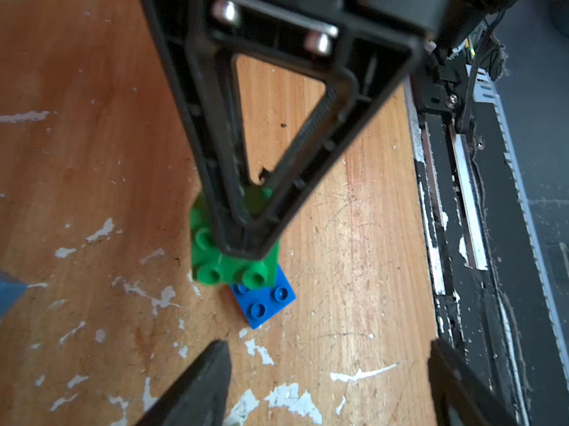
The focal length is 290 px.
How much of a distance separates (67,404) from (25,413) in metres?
0.02

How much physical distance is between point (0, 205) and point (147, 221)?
7.8 cm

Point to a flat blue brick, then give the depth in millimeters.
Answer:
(266, 302), 192 millimeters

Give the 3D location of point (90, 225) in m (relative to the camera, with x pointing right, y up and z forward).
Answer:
(-0.118, -0.006, 0.204)

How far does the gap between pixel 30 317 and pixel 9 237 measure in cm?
4.5

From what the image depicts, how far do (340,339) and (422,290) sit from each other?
76 millimetres

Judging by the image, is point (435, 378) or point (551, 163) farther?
point (551, 163)

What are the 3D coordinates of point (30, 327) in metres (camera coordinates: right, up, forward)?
(-0.136, -0.057, 0.188)

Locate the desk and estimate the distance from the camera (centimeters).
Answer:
(39, 161), 20.9 centimeters

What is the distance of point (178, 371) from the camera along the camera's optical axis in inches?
7.57

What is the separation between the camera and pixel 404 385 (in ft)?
0.69

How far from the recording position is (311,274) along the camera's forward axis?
21.7 centimetres

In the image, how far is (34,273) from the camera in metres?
0.19

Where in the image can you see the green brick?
(220,270)

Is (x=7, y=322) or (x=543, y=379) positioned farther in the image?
(x=543, y=379)

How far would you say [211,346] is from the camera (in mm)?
96

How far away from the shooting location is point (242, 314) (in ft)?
0.67

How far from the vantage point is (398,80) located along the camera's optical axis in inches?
2.92

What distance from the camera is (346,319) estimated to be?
213 mm

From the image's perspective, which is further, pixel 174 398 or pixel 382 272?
pixel 382 272
